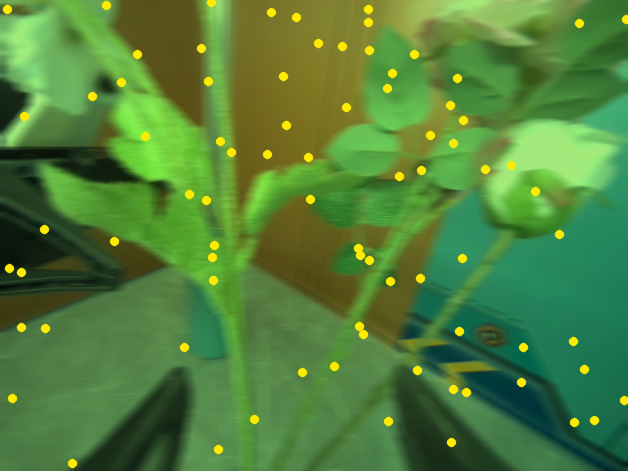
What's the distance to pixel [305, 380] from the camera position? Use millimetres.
about 484 mm

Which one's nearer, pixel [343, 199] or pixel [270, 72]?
pixel [343, 199]

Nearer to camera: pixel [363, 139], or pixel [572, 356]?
pixel [363, 139]

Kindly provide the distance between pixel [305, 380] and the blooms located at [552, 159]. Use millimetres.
about 462 mm

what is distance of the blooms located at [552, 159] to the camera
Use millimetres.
about 140 mm

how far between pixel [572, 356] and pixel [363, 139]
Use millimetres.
about 537 mm

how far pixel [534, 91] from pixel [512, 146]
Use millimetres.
about 27 mm

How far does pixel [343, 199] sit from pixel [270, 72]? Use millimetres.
about 578 mm

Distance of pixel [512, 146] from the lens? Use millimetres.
about 146 mm

